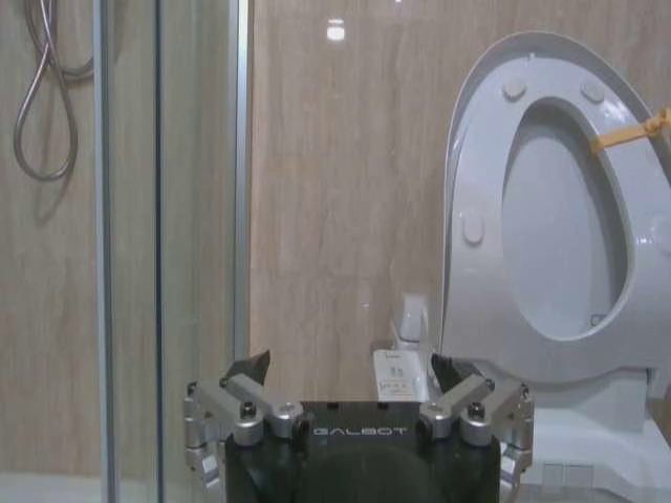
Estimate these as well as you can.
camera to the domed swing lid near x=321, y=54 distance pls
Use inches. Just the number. Not in frame
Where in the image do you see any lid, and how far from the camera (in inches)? x=566, y=200, 24.2 in
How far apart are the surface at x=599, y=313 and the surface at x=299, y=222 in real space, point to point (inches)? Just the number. 24.9
